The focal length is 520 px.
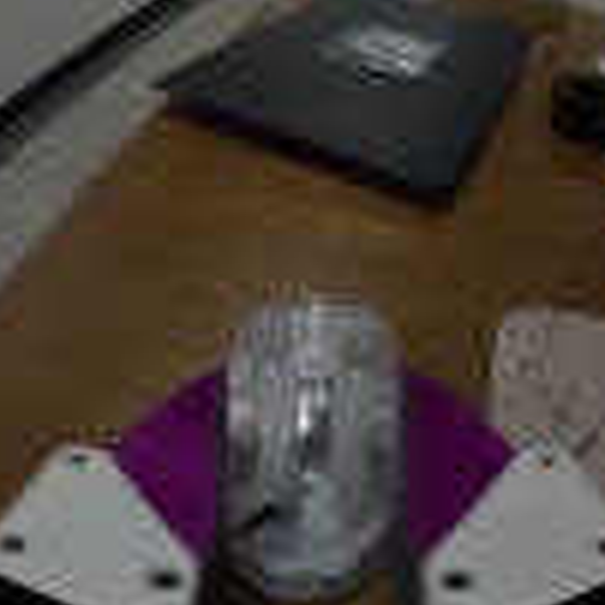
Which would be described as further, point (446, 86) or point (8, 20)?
point (8, 20)

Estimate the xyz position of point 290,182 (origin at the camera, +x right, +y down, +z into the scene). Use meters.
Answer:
(-0.007, -0.071, 0.306)

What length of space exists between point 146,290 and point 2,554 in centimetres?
19.3

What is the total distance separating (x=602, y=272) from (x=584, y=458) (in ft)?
0.369

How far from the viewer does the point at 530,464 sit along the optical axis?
0.339ft

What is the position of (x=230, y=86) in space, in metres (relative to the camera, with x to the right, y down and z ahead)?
(-0.053, -0.152, 0.351)

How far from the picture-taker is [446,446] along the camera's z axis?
0.115 m

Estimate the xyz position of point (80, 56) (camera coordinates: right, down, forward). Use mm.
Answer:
(-973, -1008, 1932)

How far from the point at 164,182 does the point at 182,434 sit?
0.223m

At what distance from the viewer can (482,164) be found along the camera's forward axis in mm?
313

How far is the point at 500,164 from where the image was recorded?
1.030 ft

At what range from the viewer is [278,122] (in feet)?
1.045

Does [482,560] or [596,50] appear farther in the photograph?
[596,50]

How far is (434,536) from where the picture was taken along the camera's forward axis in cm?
8.6

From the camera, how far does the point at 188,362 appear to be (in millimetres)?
229

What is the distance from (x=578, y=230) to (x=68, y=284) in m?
0.283

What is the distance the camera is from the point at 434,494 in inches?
3.89

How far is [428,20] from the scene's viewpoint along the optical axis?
45.0 centimetres

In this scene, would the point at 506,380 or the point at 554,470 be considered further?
the point at 506,380

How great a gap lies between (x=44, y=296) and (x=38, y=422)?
0.244ft

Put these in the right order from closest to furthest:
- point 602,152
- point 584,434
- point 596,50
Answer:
point 584,434
point 602,152
point 596,50

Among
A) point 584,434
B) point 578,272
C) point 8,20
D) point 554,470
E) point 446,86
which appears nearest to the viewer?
point 554,470

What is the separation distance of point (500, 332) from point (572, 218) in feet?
0.337
